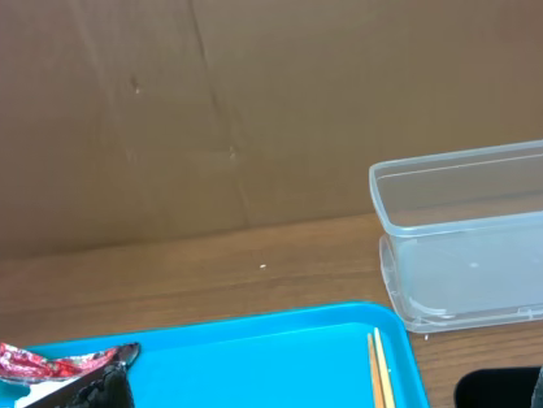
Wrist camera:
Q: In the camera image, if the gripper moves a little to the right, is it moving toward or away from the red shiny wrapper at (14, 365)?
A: away from
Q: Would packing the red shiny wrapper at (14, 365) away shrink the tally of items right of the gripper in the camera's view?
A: no
